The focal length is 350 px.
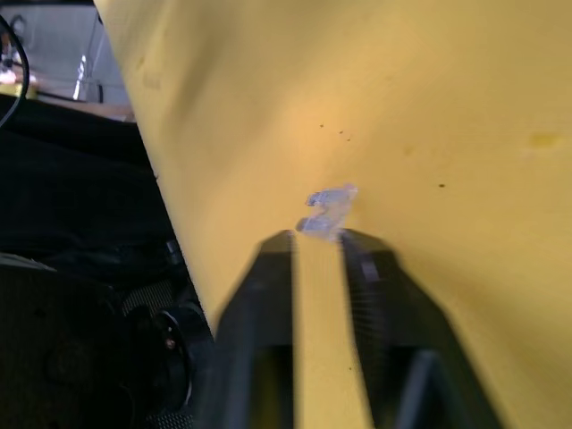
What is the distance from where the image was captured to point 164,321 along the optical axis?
0.250m

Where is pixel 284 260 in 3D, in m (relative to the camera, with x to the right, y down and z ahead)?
(-0.001, 0.011, 0.081)

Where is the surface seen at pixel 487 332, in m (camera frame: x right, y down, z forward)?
(0.047, 0.028, 0.082)

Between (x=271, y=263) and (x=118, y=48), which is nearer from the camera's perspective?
(x=271, y=263)

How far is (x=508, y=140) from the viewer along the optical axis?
7.9cm

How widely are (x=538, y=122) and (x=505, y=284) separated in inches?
1.43

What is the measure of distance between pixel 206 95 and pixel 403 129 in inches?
4.39

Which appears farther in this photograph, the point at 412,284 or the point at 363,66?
the point at 363,66

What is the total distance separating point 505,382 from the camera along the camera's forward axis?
79 millimetres

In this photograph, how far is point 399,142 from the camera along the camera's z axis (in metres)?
0.099

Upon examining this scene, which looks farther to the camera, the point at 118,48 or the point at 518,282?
the point at 118,48

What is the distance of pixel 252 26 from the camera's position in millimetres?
149

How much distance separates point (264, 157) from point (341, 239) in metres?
0.056

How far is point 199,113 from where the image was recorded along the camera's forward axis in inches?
7.04

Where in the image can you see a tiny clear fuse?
(327, 210)

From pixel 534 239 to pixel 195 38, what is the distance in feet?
0.581

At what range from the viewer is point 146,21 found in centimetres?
23.2

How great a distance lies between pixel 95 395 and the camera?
0.195 meters
